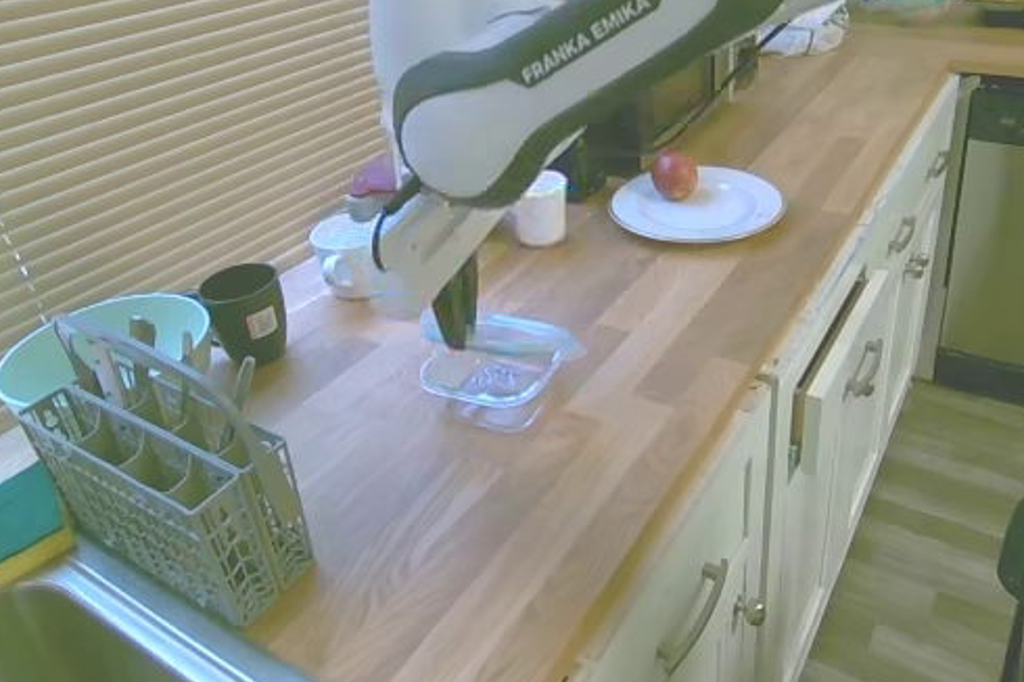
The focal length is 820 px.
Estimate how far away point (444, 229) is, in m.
0.646
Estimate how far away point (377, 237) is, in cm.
58.1
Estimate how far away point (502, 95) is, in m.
0.458
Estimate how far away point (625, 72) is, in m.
0.433
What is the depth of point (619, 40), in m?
0.426
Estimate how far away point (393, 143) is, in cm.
61.6
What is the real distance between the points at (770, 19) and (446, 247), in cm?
33.1
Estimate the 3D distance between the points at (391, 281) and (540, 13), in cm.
22.2
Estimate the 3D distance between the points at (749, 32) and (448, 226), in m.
0.314
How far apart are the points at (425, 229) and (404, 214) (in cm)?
1.9
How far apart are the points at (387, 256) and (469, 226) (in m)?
0.101
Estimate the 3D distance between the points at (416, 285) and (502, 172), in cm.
17.4
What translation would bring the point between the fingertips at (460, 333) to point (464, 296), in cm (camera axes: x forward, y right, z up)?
-3.6, 0.9, 3.8
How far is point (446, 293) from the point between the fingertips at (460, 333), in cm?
6.2
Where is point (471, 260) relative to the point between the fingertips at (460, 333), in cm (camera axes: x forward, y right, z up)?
-3.9, 1.5, 6.9
